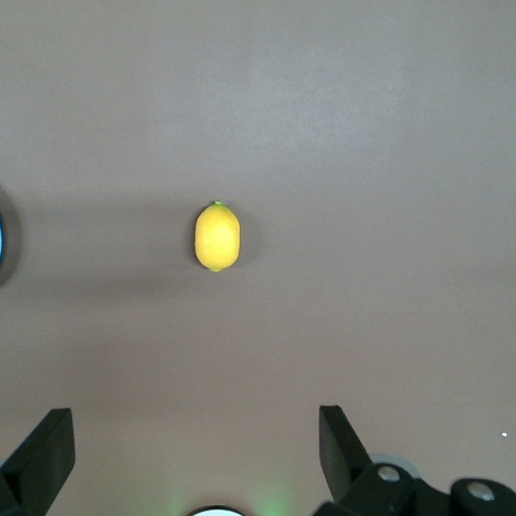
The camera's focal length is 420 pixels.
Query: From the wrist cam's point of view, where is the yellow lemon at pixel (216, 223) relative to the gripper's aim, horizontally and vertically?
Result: right 0.003 m and up 0.063 m
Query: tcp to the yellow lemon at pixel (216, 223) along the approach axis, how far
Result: roughly 0.372 m
